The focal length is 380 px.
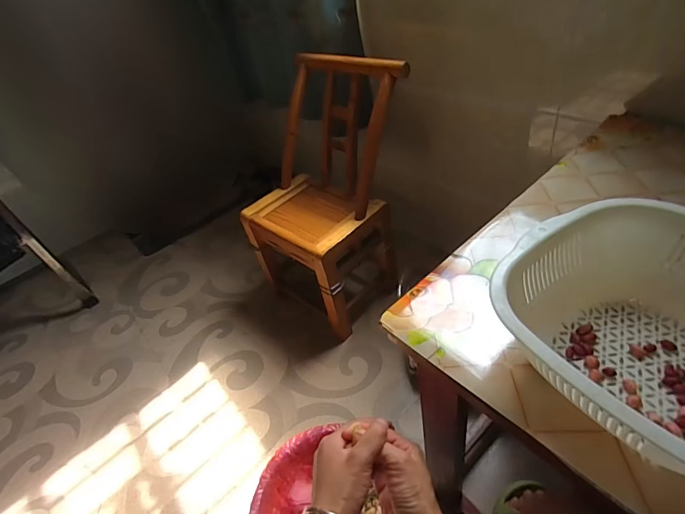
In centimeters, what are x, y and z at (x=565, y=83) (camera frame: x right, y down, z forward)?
(58.3, -45.2, 98.3)

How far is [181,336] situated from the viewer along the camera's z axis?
4.466ft

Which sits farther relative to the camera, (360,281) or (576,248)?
(360,281)

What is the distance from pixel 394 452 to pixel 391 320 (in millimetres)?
148

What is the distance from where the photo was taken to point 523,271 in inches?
15.84

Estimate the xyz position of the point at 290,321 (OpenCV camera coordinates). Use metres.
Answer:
(-0.174, 0.218, 1.299)

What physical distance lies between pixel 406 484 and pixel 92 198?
7.026ft

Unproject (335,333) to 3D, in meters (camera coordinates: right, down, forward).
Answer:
(-0.022, 0.238, 1.197)

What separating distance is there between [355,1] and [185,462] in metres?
1.361

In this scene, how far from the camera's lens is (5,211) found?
1.288 m

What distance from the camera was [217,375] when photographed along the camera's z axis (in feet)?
3.989

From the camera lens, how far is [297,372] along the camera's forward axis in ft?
3.827

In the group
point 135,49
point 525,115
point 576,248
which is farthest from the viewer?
point 135,49

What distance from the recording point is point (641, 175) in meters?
0.599

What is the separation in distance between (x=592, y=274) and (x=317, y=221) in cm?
79.8

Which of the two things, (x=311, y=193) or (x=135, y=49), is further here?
(x=135, y=49)

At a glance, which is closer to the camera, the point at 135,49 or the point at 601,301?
the point at 601,301

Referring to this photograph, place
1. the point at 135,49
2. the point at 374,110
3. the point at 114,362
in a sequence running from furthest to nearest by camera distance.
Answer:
the point at 135,49 > the point at 114,362 > the point at 374,110

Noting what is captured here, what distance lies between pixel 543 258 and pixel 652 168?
378 millimetres

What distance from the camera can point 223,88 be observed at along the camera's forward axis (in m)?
1.855

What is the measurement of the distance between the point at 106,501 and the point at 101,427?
0.233 m

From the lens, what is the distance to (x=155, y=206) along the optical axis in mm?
2054

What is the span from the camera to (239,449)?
103.2 cm
